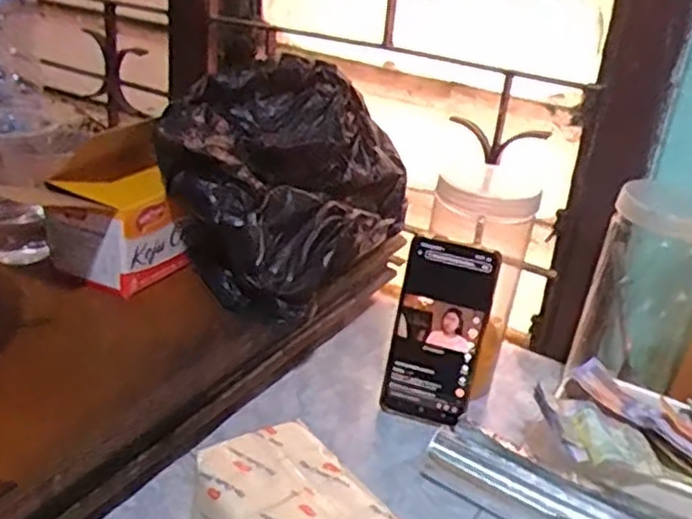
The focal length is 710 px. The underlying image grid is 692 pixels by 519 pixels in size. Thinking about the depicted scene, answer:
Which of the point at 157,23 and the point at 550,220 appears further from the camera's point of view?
the point at 157,23

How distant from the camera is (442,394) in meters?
0.629

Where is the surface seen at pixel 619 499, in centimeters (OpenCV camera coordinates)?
(19.9, 17.5, 52.0)

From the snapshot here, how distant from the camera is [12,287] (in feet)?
2.013

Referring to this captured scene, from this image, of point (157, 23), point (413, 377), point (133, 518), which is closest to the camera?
point (133, 518)

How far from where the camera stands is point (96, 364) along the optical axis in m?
0.547

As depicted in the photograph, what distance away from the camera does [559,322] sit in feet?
2.521

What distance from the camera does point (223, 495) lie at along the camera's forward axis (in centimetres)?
43.9

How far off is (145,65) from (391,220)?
50.7cm

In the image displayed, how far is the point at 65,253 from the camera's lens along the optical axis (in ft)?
2.123

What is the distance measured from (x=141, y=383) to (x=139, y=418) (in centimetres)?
3.8

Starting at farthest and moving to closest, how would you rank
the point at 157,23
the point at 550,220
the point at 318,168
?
1. the point at 157,23
2. the point at 550,220
3. the point at 318,168

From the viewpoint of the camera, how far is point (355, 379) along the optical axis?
68.6 centimetres

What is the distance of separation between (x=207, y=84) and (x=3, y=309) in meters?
0.266

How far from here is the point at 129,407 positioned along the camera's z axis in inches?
20.02

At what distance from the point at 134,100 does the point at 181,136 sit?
1.819 feet

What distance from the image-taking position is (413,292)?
2.023ft

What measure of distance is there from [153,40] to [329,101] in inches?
16.40

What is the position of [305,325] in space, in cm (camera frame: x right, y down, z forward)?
(-3.8, 6.2, 66.0)

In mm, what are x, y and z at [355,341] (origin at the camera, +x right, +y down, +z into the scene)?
(11, 87, 755)

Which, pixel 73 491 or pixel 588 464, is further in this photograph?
pixel 588 464

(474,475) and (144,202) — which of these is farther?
(144,202)

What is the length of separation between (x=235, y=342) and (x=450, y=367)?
18.8cm
